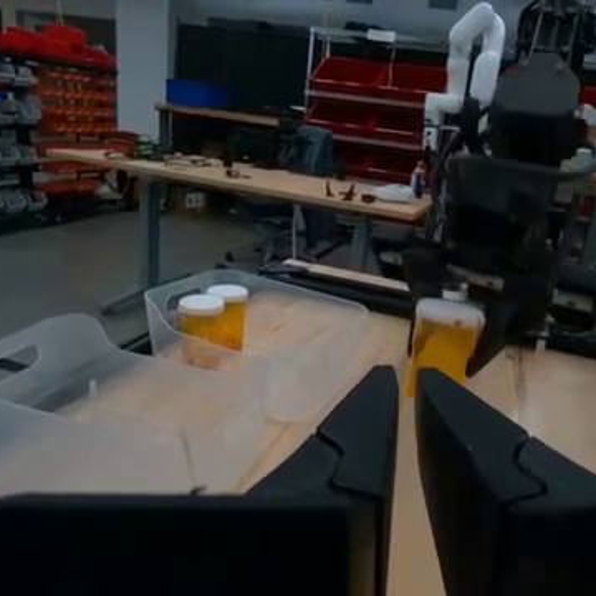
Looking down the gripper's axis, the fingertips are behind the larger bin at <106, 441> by 7.0 inches.
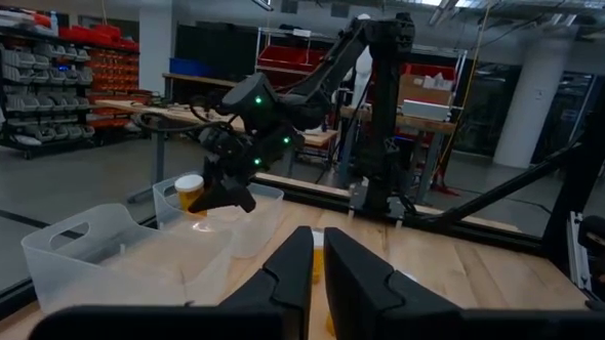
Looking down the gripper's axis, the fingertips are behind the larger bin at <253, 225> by 15.1 inches.
